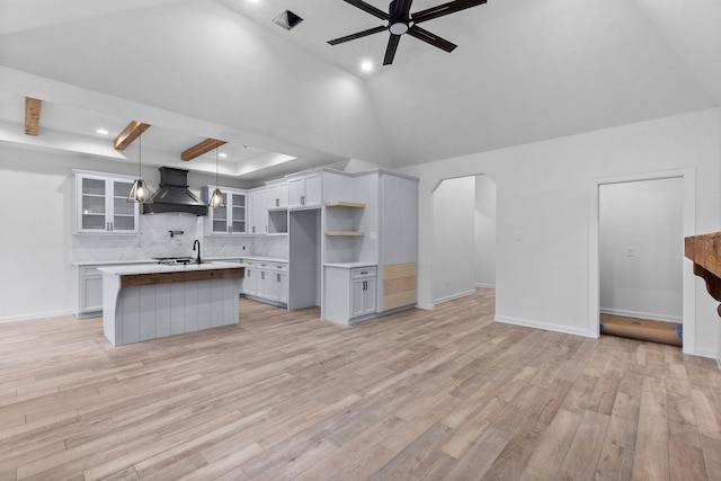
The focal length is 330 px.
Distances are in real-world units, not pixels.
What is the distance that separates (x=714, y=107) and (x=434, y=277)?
418cm

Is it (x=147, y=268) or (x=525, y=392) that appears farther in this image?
(x=147, y=268)

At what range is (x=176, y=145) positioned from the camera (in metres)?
6.10

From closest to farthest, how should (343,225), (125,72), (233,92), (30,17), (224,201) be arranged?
1. (30,17)
2. (125,72)
3. (233,92)
4. (343,225)
5. (224,201)

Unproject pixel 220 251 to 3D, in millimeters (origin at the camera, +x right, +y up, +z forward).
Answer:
(-3204, -257, 7500)

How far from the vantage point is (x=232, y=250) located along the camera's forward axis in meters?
7.73

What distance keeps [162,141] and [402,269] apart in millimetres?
4820

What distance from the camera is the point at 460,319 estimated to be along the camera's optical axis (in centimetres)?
530

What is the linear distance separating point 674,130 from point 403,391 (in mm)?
4281

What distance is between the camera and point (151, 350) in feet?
12.5

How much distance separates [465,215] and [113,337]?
22.3 ft

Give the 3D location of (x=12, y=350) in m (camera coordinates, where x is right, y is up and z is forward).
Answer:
(-4.03, -1.28, 3.80)

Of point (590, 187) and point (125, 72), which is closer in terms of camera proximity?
point (125, 72)

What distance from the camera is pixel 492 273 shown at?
864 centimetres

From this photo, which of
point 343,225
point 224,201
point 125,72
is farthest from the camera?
point 224,201

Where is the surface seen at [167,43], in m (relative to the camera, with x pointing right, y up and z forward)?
(-1.90, 1.94, 3.23)

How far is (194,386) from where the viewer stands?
288 cm

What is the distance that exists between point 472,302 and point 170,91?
239 inches

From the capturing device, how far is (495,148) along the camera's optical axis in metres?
5.16

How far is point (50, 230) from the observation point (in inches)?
218

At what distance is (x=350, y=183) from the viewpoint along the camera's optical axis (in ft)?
18.8

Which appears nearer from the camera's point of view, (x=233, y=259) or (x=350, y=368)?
(x=350, y=368)

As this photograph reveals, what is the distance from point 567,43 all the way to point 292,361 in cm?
450
